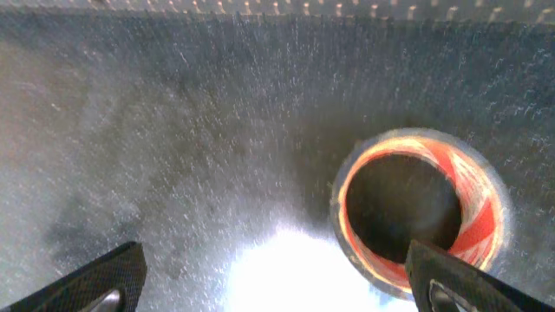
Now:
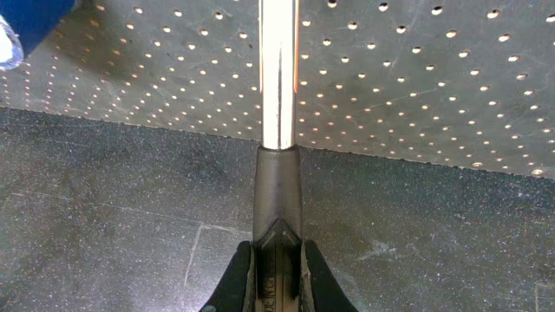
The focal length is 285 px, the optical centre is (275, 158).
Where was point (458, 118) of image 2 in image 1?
out of view
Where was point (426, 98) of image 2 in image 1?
out of view
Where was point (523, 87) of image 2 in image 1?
out of view
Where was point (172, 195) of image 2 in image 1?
[313, 102]
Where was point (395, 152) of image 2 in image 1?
out of view
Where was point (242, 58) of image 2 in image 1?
out of view
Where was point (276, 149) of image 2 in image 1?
moved
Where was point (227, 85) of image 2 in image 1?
out of view
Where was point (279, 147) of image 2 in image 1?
moved
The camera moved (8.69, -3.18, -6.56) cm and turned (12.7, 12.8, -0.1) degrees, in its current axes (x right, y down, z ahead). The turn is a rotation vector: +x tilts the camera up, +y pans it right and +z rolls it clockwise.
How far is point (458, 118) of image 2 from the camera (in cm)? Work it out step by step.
In image 1: out of view, so can't triangulate
Depth by eye ≈ 20.9 cm
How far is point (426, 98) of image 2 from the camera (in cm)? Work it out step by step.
In image 1: out of view, so can't triangulate
Depth by eye ≈ 19.5 cm
